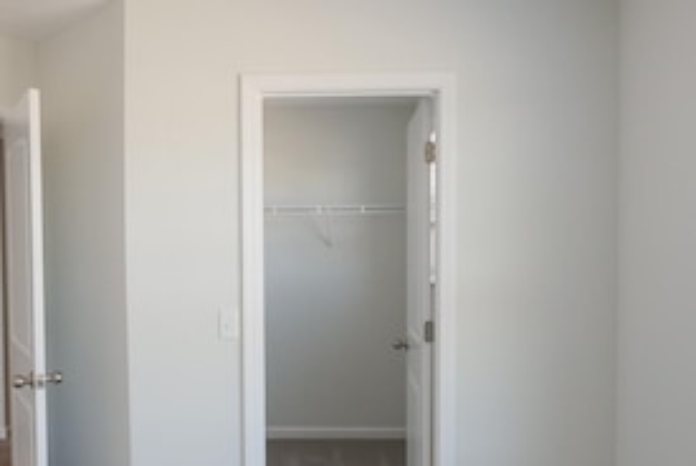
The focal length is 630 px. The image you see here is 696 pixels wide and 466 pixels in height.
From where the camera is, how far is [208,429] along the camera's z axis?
235 centimetres

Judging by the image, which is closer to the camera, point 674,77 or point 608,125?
point 674,77

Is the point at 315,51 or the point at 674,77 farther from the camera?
the point at 315,51

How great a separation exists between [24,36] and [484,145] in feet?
6.93

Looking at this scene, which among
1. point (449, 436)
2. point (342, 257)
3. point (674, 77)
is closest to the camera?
point (674, 77)

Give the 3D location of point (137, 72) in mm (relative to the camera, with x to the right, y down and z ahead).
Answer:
(-790, -587, 2392)

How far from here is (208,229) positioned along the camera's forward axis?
2380mm

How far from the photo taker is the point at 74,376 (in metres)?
2.68

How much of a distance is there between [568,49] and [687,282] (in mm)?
998

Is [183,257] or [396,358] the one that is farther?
[396,358]

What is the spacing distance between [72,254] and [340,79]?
1.36 m

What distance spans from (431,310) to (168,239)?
1.05m

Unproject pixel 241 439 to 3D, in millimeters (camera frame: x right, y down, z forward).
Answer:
(-413, 807, 2358)

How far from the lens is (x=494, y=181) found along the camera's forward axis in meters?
2.37

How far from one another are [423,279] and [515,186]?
0.52 m

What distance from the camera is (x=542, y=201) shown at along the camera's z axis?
7.73ft

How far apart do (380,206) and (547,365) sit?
2208 mm

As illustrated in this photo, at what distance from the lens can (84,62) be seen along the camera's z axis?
2.63 m

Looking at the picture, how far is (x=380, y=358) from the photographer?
14.5 feet

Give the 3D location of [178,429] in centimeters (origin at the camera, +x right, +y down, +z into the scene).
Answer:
(-65, 77, 235)

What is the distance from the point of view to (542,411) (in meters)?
2.33

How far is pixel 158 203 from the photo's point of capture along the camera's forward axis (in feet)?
7.79

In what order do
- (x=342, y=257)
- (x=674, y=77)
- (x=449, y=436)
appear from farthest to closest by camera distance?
1. (x=342, y=257)
2. (x=449, y=436)
3. (x=674, y=77)
